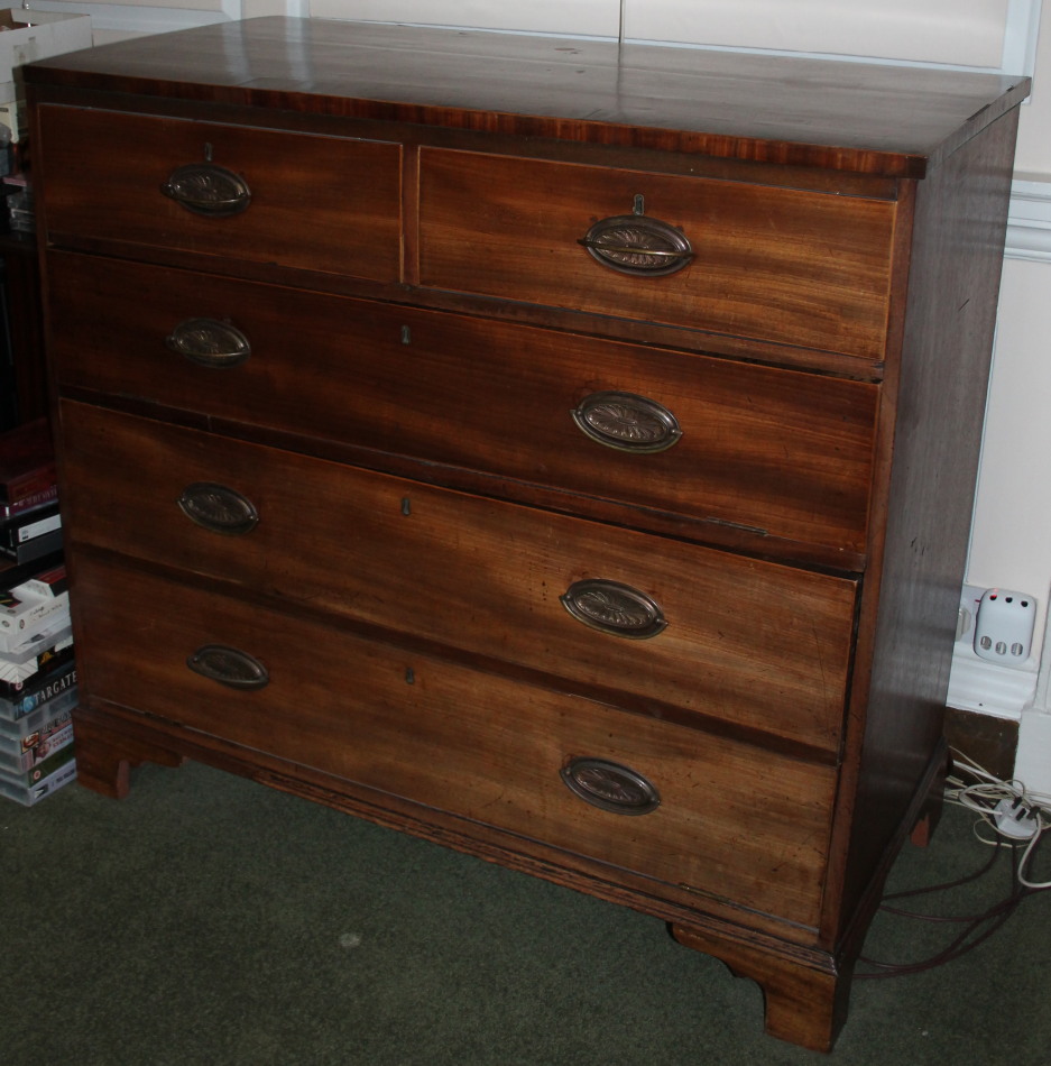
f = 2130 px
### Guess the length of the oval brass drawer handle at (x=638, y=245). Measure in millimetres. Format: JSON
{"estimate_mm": 115}

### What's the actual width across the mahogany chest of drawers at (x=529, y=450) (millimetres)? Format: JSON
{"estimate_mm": 1186}

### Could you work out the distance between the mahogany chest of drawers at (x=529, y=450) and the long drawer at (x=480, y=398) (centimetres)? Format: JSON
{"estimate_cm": 7.9}

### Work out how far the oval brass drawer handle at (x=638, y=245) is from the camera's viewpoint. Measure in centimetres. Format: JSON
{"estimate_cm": 216.9}

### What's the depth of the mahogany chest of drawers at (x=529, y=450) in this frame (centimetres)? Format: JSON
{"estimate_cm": 232.4}

